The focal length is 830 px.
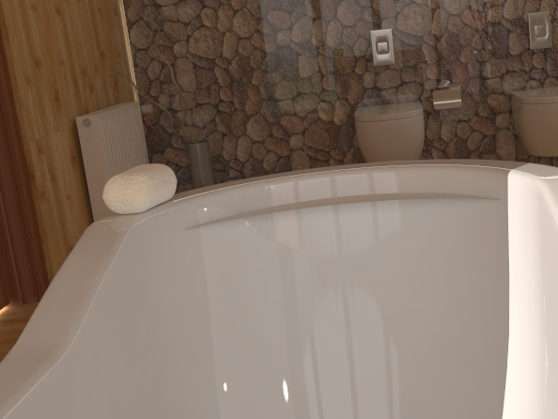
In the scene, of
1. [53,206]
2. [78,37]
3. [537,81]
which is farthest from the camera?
[537,81]

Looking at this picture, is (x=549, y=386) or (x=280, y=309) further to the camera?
(x=280, y=309)

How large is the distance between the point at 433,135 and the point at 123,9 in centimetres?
190

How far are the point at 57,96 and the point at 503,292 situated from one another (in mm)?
2766

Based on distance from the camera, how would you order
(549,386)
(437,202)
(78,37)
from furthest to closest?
(78,37)
(437,202)
(549,386)

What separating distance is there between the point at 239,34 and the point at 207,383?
3416mm

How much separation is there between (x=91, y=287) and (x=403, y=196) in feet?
2.11

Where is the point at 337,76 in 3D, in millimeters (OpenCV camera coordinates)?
(336, -758, 4733)

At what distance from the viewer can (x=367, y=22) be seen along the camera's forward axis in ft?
15.2

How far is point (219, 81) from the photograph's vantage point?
483 centimetres

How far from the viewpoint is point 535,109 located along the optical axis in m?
4.18

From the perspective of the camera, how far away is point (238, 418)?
1.63 m

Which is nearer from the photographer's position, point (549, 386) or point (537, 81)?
point (549, 386)

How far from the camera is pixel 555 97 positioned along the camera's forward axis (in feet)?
13.5

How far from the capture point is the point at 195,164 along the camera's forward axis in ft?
14.8

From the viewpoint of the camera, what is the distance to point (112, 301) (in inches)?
52.6

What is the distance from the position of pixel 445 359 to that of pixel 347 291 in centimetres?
24

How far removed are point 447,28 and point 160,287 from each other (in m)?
3.48

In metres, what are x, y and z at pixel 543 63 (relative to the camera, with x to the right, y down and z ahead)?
(1.48, -0.82, 4.57)

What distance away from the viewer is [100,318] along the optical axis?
1285 millimetres

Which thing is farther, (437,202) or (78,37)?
(78,37)

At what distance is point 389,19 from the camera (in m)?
4.63

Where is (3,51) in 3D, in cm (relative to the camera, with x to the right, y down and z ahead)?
(-108, -63, 339)
